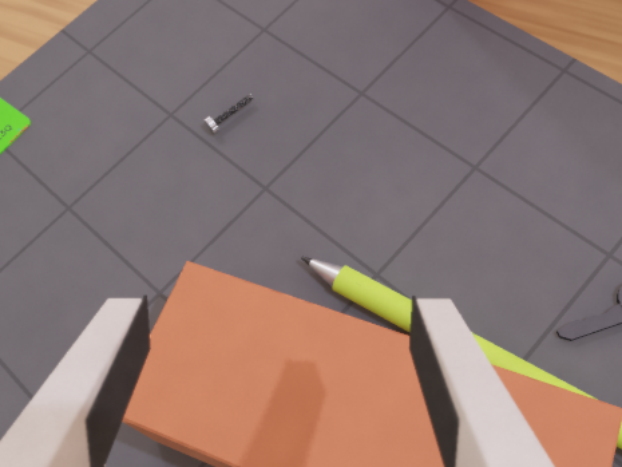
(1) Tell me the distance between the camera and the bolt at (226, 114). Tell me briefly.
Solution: 30.1 cm.
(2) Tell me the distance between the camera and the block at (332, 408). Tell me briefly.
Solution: 20.4 cm.
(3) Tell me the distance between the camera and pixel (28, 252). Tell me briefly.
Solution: 29.0 cm.
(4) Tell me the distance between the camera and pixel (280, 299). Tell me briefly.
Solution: 22.1 cm.
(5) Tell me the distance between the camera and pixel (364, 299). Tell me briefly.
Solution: 25.3 cm.
